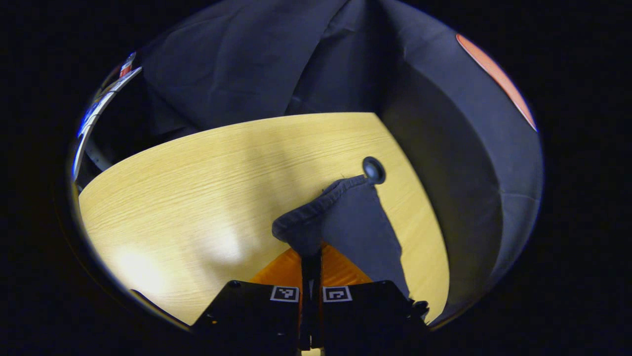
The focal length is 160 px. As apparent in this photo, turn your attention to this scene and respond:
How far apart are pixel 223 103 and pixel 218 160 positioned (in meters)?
0.419

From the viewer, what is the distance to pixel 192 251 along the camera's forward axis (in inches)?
4.61

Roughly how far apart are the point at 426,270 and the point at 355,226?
0.867 feet

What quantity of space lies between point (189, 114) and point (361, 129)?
0.638 metres

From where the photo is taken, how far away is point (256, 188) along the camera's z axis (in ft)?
0.585

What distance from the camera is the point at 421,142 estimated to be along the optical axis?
27.3cm

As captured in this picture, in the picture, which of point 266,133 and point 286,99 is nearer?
point 266,133

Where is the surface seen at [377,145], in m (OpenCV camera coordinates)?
(0.137, -0.089, 0.313)

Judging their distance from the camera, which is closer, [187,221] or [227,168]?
[187,221]

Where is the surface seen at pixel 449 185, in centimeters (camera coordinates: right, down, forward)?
(28.0, 0.8, 24.1)

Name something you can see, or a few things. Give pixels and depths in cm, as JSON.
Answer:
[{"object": "jeans", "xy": [355, 217], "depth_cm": 20.9}]

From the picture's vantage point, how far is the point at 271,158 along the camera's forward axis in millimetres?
202

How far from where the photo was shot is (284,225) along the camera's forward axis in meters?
0.160

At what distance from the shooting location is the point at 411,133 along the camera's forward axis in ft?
0.942

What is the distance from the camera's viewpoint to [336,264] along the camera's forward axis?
0.105 metres

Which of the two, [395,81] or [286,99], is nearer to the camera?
[395,81]

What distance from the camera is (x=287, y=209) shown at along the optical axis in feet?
0.598

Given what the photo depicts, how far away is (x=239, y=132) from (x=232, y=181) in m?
0.084
